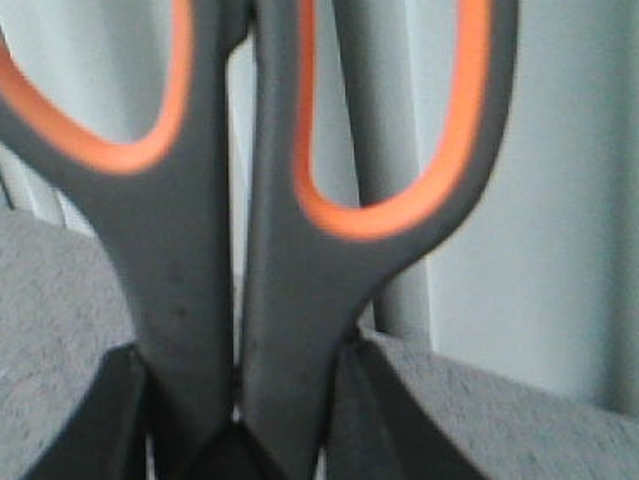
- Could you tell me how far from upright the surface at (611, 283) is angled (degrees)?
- 5°.
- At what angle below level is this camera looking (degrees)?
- 36°.
